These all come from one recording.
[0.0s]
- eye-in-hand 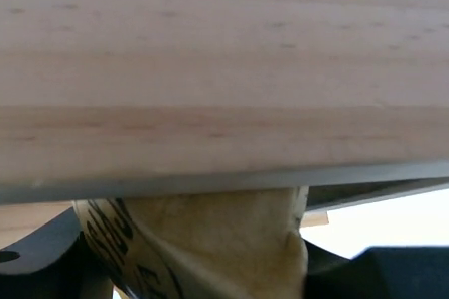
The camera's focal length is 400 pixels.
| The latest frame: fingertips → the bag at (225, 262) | 0.095 m |
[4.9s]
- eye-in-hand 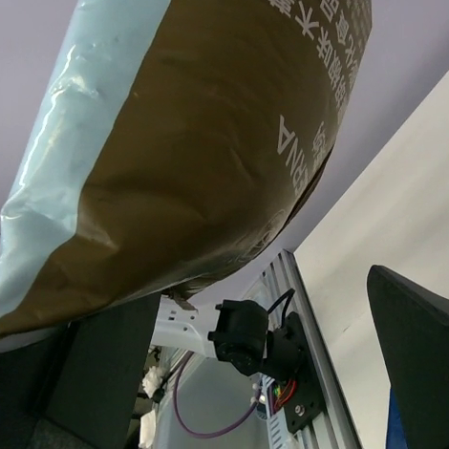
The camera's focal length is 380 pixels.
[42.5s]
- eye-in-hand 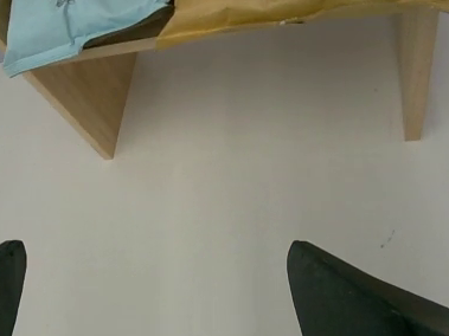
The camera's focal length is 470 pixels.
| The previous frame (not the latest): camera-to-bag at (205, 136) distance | 0.084 m |
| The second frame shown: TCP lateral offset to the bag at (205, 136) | Left by 0.012 m |
